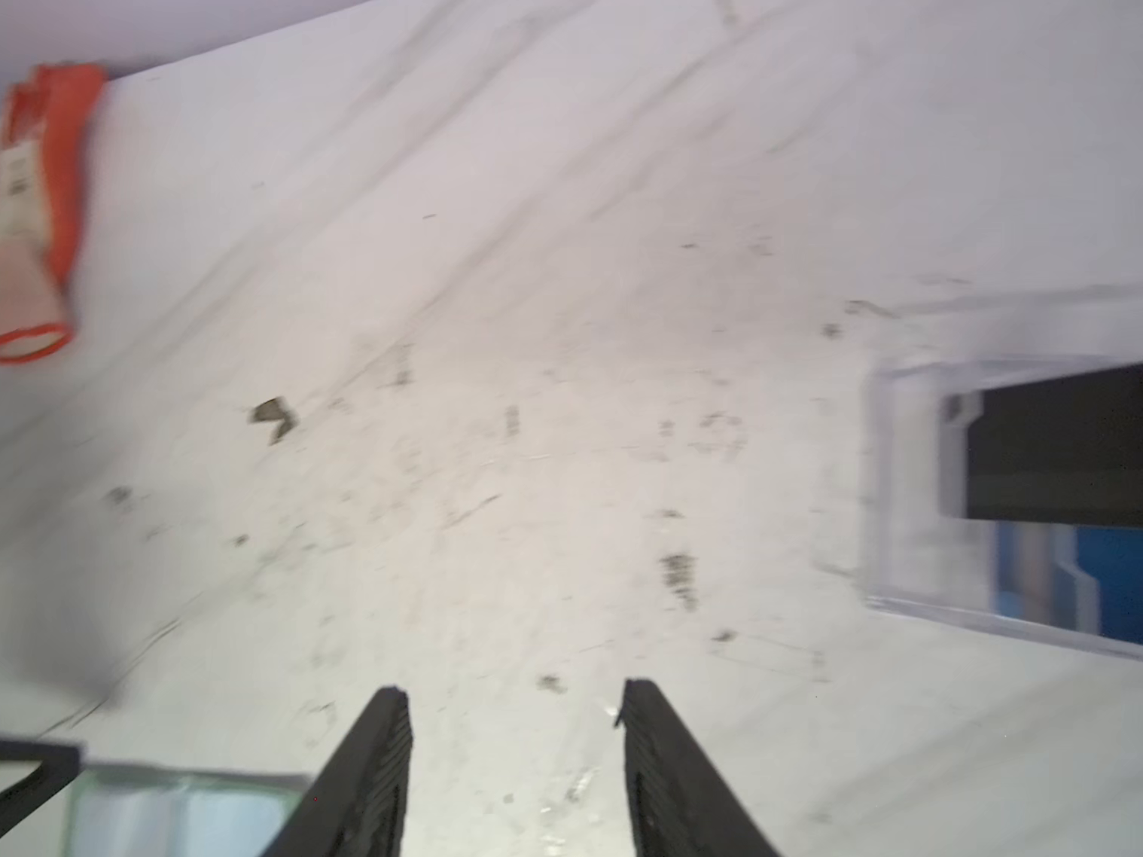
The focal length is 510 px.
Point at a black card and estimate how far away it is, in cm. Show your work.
Location: (1093, 443)
Endpoints: (1092, 370), (1092, 526)
Apparent size = 526 − 370 = 156 px
Real size ≈ 5.5 cm
Distance = focal length × real size / apparent size = 510 × 5.5 / 156 = 18.0 cm
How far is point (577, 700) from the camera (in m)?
0.258
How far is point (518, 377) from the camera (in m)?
0.291
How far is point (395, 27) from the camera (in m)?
0.349
